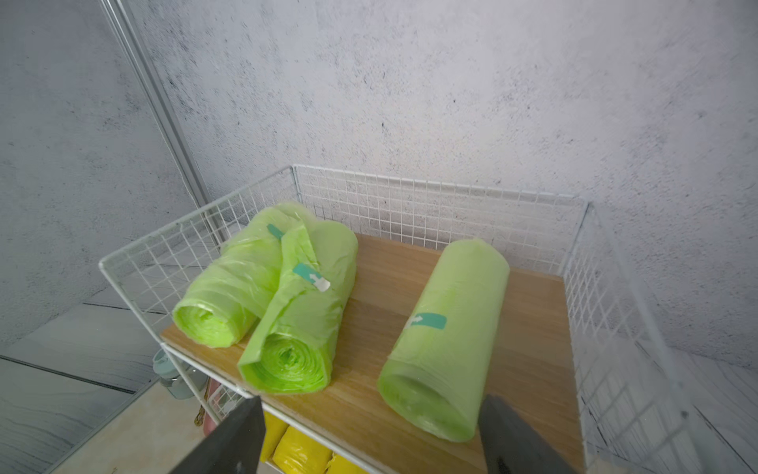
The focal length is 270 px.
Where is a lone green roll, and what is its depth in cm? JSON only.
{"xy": [446, 341], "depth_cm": 14.5}
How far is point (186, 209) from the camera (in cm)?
67.4
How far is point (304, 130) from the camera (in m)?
0.46
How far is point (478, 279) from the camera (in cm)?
18.1
